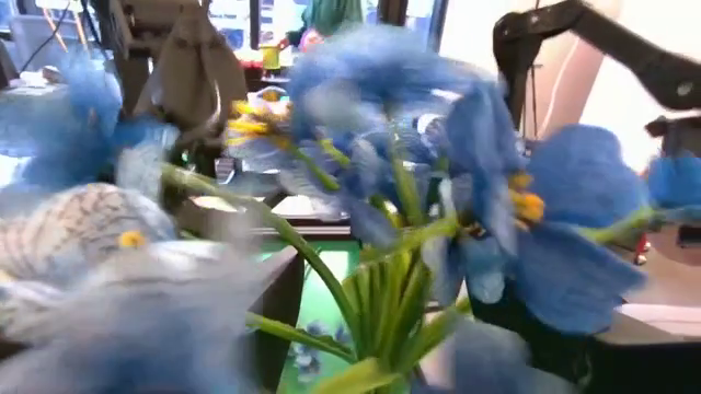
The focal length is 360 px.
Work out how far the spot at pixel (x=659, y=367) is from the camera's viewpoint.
Approximately 4.7 cm
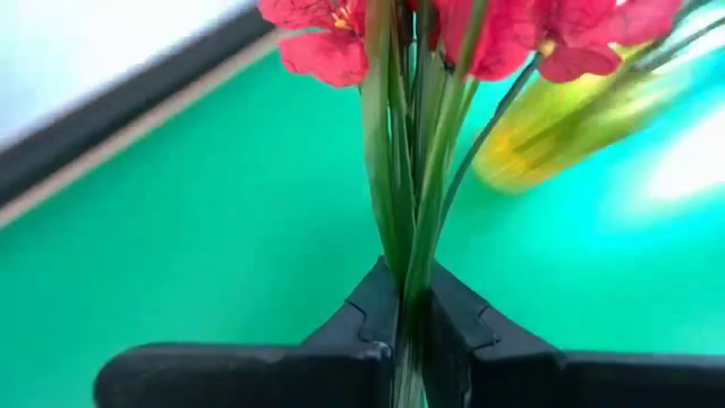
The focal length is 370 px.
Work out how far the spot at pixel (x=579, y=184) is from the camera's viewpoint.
Approximately 28.9 cm
